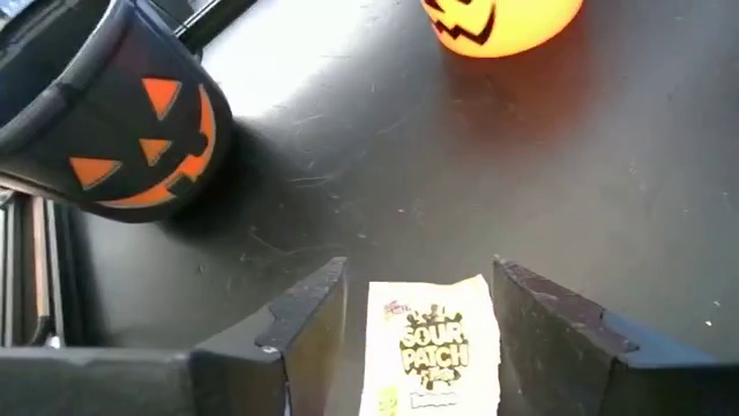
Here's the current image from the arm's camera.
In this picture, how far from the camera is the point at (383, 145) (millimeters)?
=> 281 millimeters
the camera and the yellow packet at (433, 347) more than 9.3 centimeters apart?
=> yes
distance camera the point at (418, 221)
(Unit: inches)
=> 9.6 inches
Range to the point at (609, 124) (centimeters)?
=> 22.3 centimeters
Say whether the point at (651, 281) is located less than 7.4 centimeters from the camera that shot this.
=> no
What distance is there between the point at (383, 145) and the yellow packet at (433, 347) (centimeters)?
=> 14.7 centimeters
